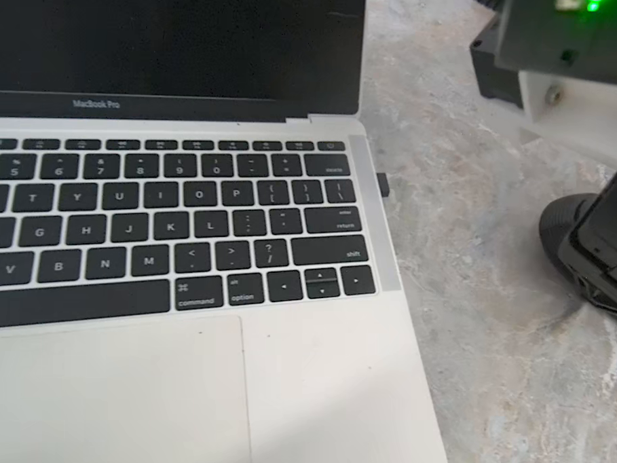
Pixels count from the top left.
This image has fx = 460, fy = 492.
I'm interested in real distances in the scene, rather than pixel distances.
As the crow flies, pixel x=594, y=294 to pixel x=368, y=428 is 6 inches.
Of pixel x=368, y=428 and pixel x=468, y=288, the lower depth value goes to pixel x=368, y=428.
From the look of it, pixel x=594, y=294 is 9 inches from the camera.
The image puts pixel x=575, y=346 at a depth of 9 inches.
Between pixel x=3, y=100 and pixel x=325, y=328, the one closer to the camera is pixel x=325, y=328.
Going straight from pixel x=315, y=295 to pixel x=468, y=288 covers 4 inches.
